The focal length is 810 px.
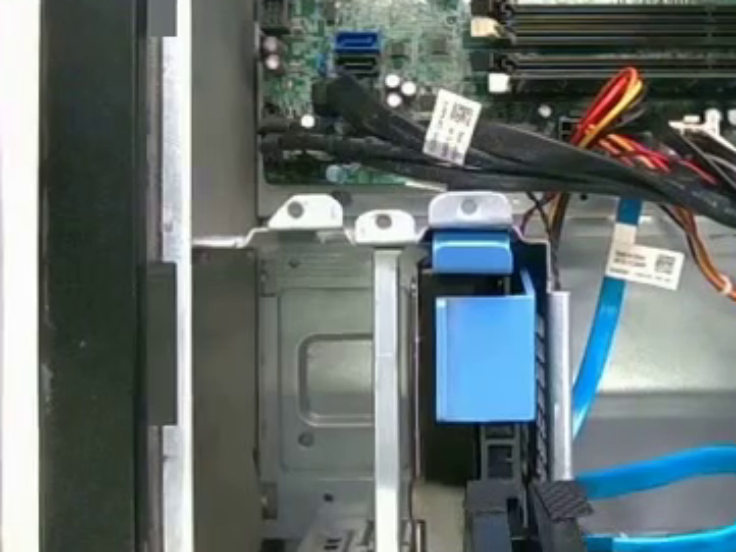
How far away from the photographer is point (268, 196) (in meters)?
0.32

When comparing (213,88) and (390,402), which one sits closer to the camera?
(390,402)

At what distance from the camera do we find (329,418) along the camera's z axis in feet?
1.08

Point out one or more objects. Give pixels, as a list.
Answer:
- blue wire [690, 473]

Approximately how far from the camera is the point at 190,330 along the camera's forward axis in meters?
0.17

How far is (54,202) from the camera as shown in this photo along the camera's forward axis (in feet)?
0.52

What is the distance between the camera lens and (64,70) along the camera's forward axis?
0.517 ft

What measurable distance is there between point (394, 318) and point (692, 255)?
15.7 cm

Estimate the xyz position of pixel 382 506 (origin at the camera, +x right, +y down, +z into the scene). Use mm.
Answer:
(3, 49, 177)

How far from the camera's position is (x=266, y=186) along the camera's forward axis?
32.0 centimetres

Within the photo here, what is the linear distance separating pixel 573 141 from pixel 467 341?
102mm

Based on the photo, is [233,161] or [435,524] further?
[233,161]

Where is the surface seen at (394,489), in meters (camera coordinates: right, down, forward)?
(0.006, 0.045, 0.176)

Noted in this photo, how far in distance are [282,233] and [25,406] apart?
218mm

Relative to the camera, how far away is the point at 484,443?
176mm

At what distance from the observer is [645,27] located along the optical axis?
28.6cm

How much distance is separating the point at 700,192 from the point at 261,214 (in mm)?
167

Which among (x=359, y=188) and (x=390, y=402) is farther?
(x=359, y=188)
